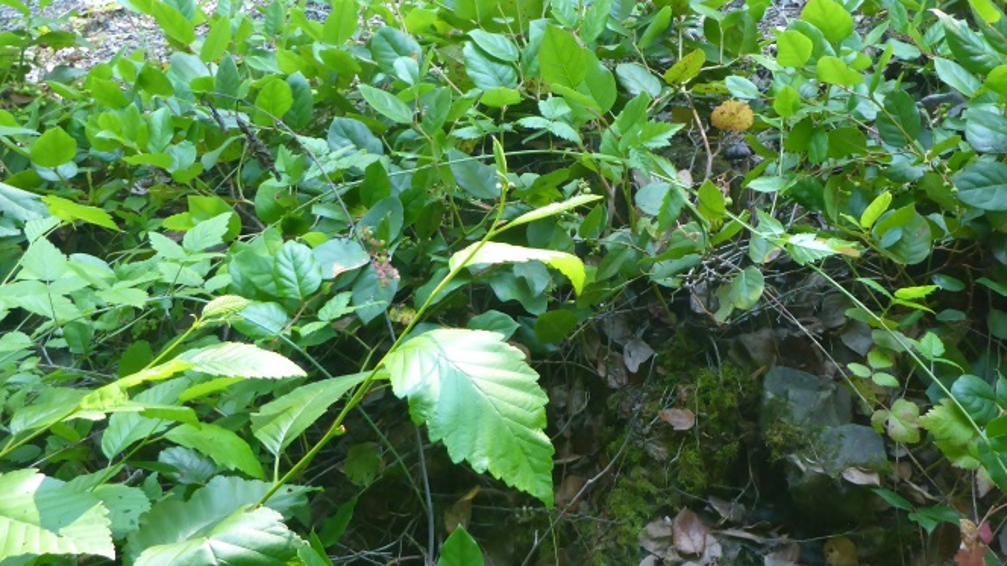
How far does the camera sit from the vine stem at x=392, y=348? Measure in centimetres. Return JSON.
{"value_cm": 109.7}

